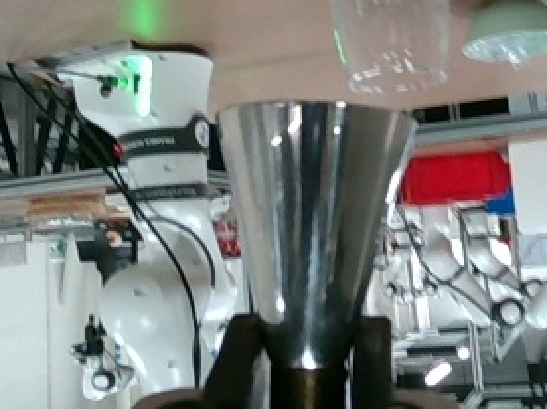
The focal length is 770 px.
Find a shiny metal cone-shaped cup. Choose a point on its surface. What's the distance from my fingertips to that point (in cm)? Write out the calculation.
Where the fingertips would meet: at (307, 389), depth ≈ 16.4 cm
Shiny metal cone-shaped cup: at (312, 164), depth ≈ 13.5 cm
Ahead = object depth - fingertip depth = 13.5 - 16.4 = -2.9 cm
Right of the fingertips ≈ 0.3 cm
Down from the fingertips ≈ -5.1 cm
Total distance = sqrt(ahead^2 + right^2 + down^2) = sqrt((-2.9)^2 + 0.3^2 + (-5.1)^2) = 5.9 cm
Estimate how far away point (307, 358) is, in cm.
13.7
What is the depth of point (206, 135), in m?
1.088
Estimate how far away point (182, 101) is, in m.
1.063
